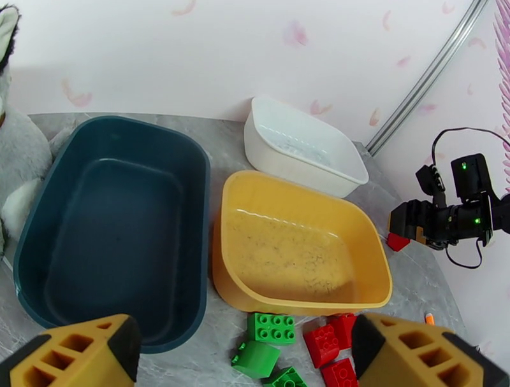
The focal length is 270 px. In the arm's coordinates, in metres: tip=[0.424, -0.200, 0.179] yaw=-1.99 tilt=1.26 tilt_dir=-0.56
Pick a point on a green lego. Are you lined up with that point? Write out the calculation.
Green lego: at (255, 359)
Where the gripper would land if lowered straight down: (171, 366)
Gap right in the image ≈ 0.072 m
Gap up in the image ≈ 0.012 m
Image right, in the arm's axes = (cos(yaw), sin(yaw)) = (cos(-1.99), sin(-1.99)) = (-0.407, -0.913)
Image up, in the arm's axes = (-sin(yaw), cos(yaw)) = (0.913, -0.407)
Move = gap right × image right + gap up × image up = 0.072 × (-0.407, -0.913) + 0.012 × (0.913, -0.407) = (-0.018, -0.071) m
New position = tip + move = (0.424, -0.200) + (-0.018, -0.071) = (0.406, -0.271) m
Distance to move = √((-0.018)² + (-0.071)²) = 0.073 m
Lined up (within 0.02 m)? 0.073 ≥ 0.02, so no
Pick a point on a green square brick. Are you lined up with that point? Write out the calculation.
Green square brick: at (287, 378)
Where the gripper would land if lowered straight down: (171, 366)
Gap right in the image ≈ 0.117 m
Gap up in the image ≈ -0.007 m
Image right, in the arm's axes = (cos(yaw), sin(yaw)) = (cos(-1.99), sin(-1.99)) = (-0.407, -0.913)
Image up, in the arm's axes = (-sin(yaw), cos(yaw)) = (0.913, -0.407)
Move = gap right × image right + gap up × image up = 0.117 × (-0.407, -0.913) + (-0.007) × (0.913, -0.407) = (-0.054, -0.104) m
New position = tip + move = (0.424, -0.200) + (-0.054, -0.104) = (0.370, -0.304) m
Distance to move = √((-0.054)² + (-0.104)²) = 0.117 m
Lined up (within 0.02 m)? 0.117 ≥ 0.02, so no
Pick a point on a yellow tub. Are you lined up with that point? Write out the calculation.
Yellow tub: at (296, 250)
Where the gripper would land if lowered straight down: (171, 366)
Gap right in the image ≈ 0.148 m
Gap up in the image ≈ 0.167 m
Image right, in the arm's axes = (cos(yaw), sin(yaw)) = (cos(-1.99), sin(-1.99)) = (-0.407, -0.913)
Image up, in the arm's axes = (-sin(yaw), cos(yaw)) = (0.913, -0.407)
Move = gap right × image right + gap up × image up = 0.148 × (-0.407, -0.913) + 0.167 × (0.913, -0.407) = (0.092, -0.203) m
New position = tip + move = (0.424, -0.200) + (0.092, -0.203) = (0.516, -0.403) m
Distance to move = √(0.092² + (-0.203)²) = 0.223 m
Lined up (within 0.02 m)? 0.223 ≥ 0.02, so no
